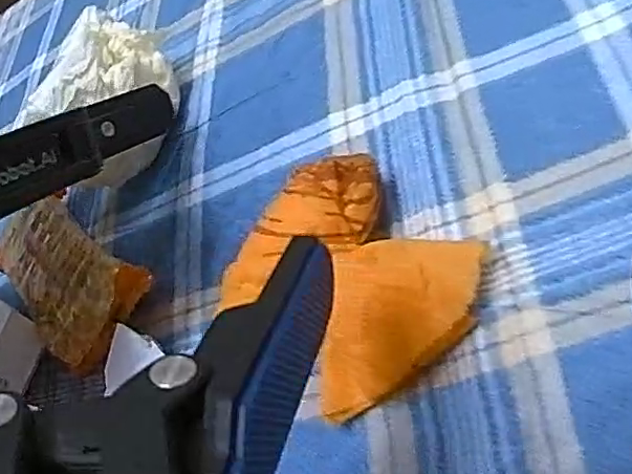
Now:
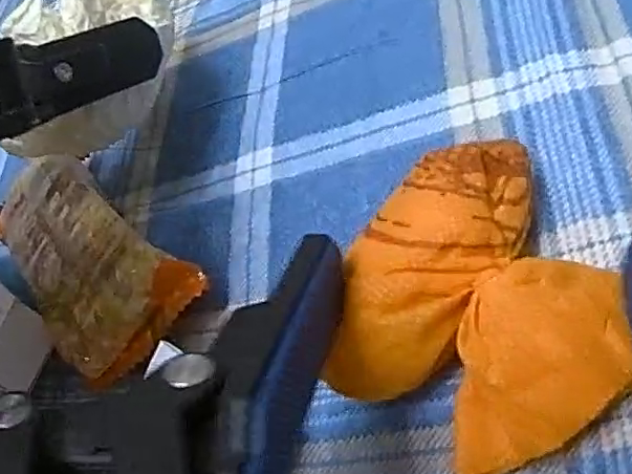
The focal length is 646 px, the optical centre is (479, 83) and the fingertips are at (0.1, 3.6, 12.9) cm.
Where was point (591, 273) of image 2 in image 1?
[421, 250]
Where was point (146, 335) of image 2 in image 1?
[112, 326]
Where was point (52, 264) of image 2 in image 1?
[40, 279]
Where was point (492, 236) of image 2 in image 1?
[340, 227]
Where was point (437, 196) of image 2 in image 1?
[300, 198]
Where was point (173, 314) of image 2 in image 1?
[130, 307]
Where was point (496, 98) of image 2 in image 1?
[363, 119]
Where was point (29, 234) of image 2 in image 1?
[21, 259]
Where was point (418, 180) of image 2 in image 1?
[289, 187]
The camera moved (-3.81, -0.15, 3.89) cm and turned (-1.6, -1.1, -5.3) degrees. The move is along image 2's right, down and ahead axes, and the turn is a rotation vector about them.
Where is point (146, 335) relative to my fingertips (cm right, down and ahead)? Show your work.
Same point in image 1: (112, 326)
Lens distortion: too large to triangulate
Depth by eye ≈ 14.2 cm
Right of the camera ≈ -8.6 cm
Down from the camera ≈ 6.5 cm
Offset = (right, down, depth) - fingertips = (-8.6, 6.5, 14.2) - (0.1, 3.6, 12.9) = (-8.7, 2.9, 1.3) cm
Between the fingers? no
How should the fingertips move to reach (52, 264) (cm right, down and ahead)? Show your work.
Same point in image 1: (40, 279)
Lens distortion: too large to triangulate
Depth by eye ≈ 15.3 cm
Right of the camera ≈ -12.5 cm
Down from the camera ≈ 5.3 cm
Offset = (right, down, depth) - fingertips = (-12.5, 5.3, 15.3) - (0.1, 3.6, 12.9) = (-12.6, 1.7, 2.4) cm
Between the fingers? no
